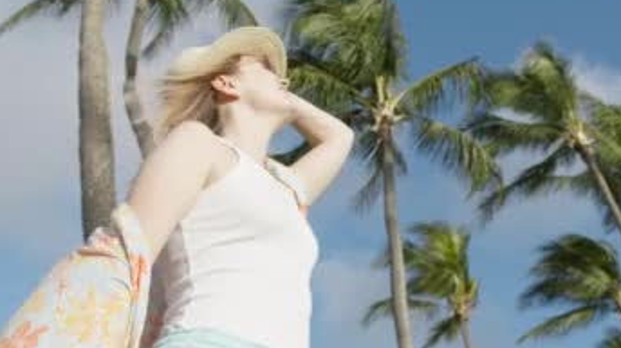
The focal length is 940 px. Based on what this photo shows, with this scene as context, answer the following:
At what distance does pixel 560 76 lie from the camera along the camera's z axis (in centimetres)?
2376

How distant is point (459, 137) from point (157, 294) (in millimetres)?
17327

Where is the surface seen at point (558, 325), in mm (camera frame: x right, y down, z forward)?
(8402, 5144, 31332)

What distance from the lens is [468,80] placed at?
18.9 metres

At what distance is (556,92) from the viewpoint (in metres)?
23.6

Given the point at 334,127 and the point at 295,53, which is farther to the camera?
the point at 295,53

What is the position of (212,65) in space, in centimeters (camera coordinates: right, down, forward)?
(-23, -26, 230)

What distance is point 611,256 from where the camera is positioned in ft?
97.0

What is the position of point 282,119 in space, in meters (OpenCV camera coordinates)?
(-0.07, -0.13, 2.35)

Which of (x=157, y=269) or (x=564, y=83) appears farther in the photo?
(x=564, y=83)

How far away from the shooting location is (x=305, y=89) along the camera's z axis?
58.6 ft

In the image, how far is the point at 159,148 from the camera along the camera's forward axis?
73.7 inches

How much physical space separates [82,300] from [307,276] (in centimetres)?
60

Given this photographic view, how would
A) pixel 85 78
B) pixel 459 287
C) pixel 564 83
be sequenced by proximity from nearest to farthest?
pixel 85 78 → pixel 564 83 → pixel 459 287

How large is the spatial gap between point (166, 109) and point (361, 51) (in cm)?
1639

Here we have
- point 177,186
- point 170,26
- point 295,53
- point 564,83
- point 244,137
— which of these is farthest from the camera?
point 564,83

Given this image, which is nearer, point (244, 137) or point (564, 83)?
point (244, 137)

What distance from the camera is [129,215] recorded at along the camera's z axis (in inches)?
66.1

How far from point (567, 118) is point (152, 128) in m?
22.4

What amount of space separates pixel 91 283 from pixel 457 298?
1150 inches

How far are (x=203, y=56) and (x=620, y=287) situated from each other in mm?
30514

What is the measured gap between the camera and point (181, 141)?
1.87m

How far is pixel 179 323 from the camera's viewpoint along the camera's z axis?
5.81ft
